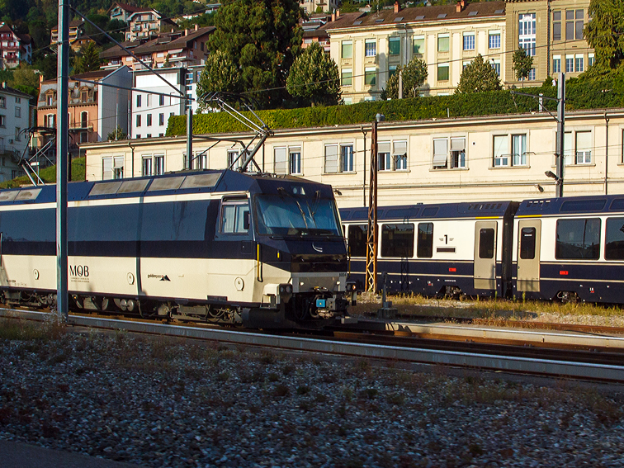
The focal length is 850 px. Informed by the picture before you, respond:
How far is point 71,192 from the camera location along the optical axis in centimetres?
2364

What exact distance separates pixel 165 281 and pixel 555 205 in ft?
39.4

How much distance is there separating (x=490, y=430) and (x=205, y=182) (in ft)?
36.6

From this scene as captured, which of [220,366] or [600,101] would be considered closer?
[220,366]

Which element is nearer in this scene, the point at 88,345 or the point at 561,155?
the point at 88,345

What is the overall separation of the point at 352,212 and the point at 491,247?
583 cm

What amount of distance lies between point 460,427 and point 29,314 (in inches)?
558

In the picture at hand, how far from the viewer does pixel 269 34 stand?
57832mm

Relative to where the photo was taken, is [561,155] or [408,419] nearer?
[408,419]

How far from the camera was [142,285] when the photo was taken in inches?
822

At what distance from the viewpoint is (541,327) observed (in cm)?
2017

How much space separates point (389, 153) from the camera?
48099 millimetres

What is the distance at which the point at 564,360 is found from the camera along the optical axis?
14216 mm

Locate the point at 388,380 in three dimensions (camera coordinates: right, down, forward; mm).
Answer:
(1088, 2077, 12221)

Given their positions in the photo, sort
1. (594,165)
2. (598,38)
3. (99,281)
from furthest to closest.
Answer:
(598,38)
(594,165)
(99,281)

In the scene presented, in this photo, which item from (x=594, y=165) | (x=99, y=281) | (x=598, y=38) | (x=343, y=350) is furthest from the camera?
(x=598, y=38)

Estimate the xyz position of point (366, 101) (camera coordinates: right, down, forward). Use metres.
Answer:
(3.36, -8.21, 52.28)

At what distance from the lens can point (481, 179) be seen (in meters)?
45.0

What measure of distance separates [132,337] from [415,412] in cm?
856

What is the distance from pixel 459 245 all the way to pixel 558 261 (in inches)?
151

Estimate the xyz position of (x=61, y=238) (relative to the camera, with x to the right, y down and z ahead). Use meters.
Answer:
(-5.65, 0.08, 19.33)

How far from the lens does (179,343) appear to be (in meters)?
16.2

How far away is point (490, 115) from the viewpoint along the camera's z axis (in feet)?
147
